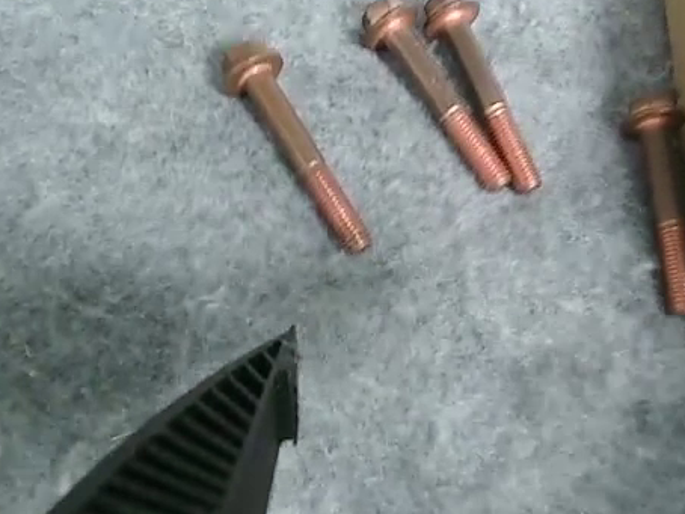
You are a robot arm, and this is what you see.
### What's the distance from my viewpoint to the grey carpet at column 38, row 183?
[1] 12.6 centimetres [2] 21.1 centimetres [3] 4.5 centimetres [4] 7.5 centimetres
[2]

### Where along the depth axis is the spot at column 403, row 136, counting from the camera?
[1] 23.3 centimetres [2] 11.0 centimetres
[1]

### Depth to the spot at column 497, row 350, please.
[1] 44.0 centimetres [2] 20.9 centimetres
[2]

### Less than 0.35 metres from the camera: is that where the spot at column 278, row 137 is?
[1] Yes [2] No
[1]

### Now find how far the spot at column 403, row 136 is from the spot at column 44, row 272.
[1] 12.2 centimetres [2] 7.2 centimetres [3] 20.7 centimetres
[1]

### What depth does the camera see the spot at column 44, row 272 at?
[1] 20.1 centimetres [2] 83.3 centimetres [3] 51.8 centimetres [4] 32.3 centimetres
[1]

